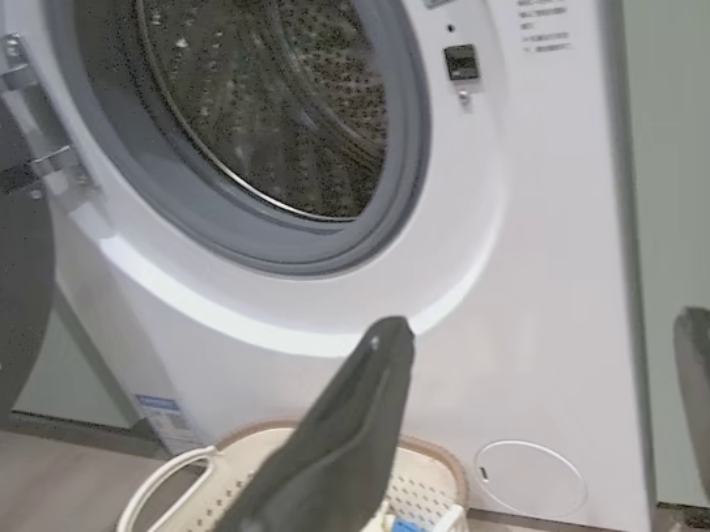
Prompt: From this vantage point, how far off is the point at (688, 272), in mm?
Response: ~386 millimeters

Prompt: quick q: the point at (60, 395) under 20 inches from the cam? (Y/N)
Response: N

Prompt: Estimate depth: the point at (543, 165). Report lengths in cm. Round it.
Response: ~40 centimeters

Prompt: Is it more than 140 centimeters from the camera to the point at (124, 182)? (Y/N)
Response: N

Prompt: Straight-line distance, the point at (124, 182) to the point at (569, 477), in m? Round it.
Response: ~0.48 meters

